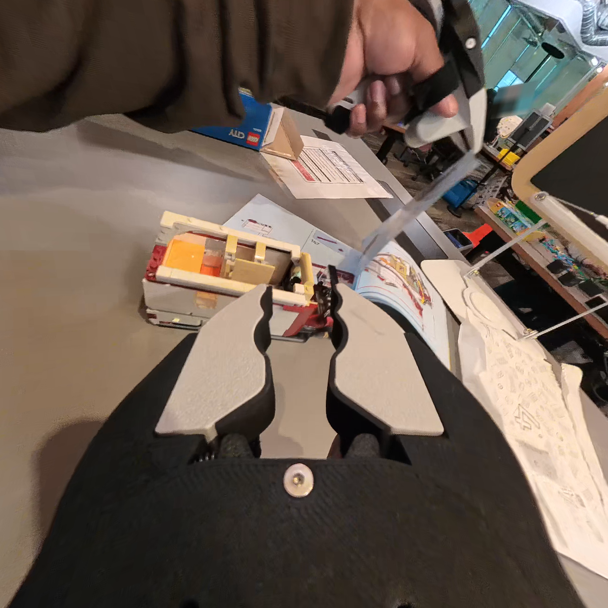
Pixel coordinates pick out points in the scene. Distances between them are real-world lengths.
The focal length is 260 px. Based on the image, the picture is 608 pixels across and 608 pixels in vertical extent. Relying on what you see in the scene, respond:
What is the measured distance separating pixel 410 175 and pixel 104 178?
4.277 meters

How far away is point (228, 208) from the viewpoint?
0.335m

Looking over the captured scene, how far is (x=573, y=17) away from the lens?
422.8 cm

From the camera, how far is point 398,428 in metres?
0.063

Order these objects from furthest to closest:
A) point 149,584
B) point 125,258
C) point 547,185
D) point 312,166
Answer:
point 312,166
point 547,185
point 125,258
point 149,584

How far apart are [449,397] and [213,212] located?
326mm

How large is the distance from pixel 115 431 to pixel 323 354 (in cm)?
21.1

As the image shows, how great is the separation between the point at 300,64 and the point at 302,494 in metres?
0.290

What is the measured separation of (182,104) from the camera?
0.216 metres

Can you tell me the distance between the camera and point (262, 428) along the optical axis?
3.02 inches

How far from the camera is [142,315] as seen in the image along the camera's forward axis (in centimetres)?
21.3

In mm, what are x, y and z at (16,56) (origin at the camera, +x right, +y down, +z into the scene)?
(-178, -153, 158)

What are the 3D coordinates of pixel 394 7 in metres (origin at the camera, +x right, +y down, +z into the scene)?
(0.068, -0.225, 0.194)

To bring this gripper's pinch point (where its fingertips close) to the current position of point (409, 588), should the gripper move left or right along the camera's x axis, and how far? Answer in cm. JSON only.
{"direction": "right", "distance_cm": 1.7}

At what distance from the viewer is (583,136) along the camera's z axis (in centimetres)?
36.2

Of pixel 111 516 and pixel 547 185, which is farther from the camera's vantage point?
pixel 547 185

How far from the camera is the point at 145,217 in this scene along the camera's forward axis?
0.274 meters

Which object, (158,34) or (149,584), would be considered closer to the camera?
(149,584)

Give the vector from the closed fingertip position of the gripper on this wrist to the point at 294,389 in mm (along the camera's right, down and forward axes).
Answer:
(-8, 85, 83)

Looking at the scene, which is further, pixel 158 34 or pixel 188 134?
pixel 188 134

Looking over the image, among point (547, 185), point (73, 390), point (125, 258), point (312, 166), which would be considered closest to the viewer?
point (73, 390)

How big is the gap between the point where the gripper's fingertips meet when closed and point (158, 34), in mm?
211

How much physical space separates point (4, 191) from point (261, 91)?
24.6cm

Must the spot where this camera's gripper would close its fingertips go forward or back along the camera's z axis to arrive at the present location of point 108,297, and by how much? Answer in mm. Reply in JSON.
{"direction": "forward", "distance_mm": 66}

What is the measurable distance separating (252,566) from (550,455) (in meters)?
0.420

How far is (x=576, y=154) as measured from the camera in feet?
1.202

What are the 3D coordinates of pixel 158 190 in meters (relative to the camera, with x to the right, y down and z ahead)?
(-0.173, -0.136, 0.305)
